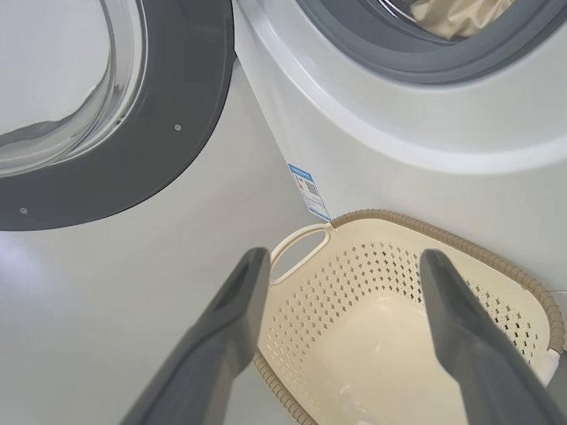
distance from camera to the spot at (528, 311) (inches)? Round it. 13 in
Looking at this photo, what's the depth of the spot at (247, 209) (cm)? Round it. 85 cm
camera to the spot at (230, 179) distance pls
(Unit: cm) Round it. 98 cm
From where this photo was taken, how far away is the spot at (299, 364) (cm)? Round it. 50 cm
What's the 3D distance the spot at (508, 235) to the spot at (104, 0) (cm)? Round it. 44 cm
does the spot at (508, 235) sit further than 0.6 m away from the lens no
